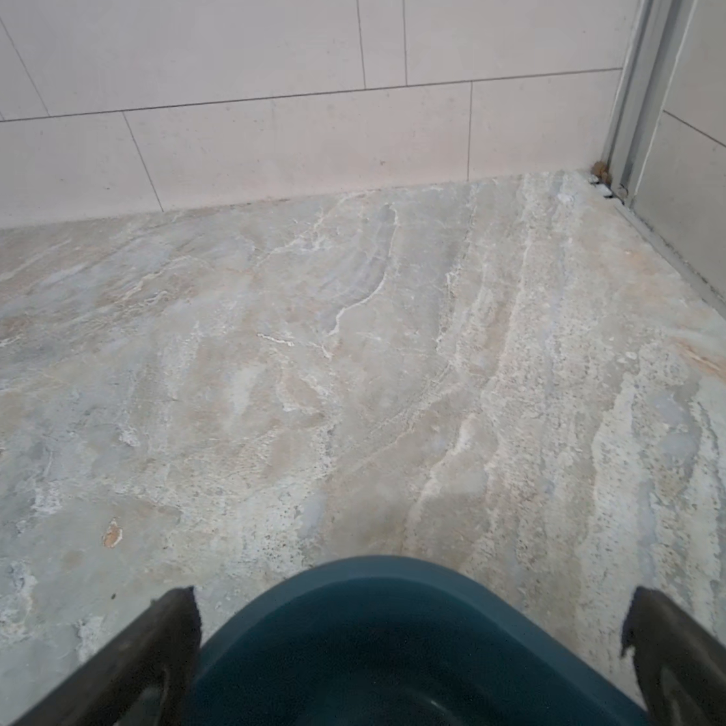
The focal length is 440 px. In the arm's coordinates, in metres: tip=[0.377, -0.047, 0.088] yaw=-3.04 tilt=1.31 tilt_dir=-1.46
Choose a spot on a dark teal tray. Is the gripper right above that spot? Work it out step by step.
Dark teal tray: pixel (394, 573)
Going straight down, the gripper lands at: (415, 714)
Gap right in the picture ≈ -0.003 m
Gap up in the picture ≈ 0.012 m
Picture right, in the arm's axes = (cos(yaw), sin(yaw)) = (cos(-3.04), sin(-3.04)) = (-0.995, -0.101)
Picture up, in the arm's axes = (-sin(yaw), cos(yaw)) = (0.101, -0.995)
Move = gap right · picture right + gap up · picture up = -0.003 · (-0.995, -0.101) + 0.012 · (0.101, -0.995) = (0.004, -0.012) m
Target = tip + move = (0.377, -0.047) + (0.004, -0.012) = (0.381, -0.059) m
Length of the move = √(0.004² + (-0.012)²) = 0.013 m
Lined up (within 0.02 m)? 0.013 < 0.02, so yes
